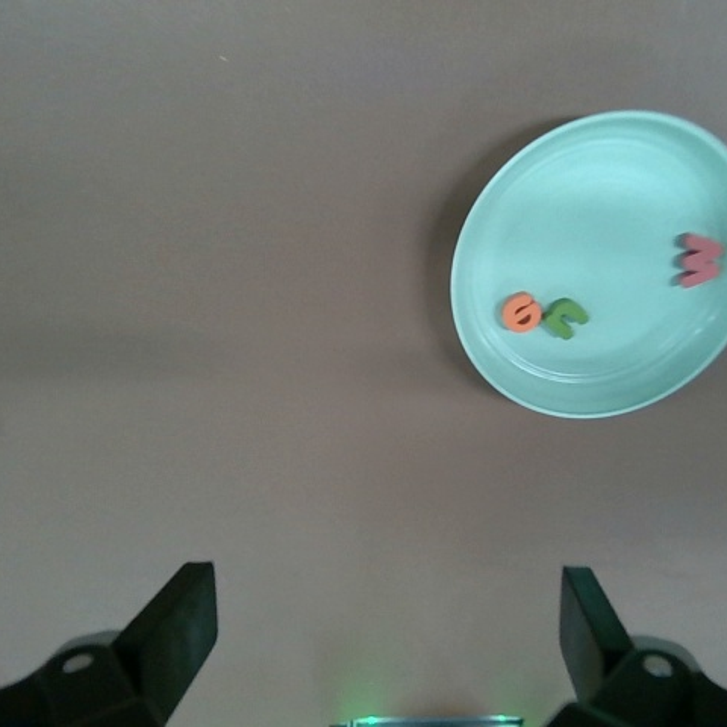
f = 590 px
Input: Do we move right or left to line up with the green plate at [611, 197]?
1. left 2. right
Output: 2
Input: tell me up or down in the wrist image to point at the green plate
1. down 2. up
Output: 2
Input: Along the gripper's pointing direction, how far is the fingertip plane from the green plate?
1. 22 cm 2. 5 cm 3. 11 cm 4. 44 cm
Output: 1
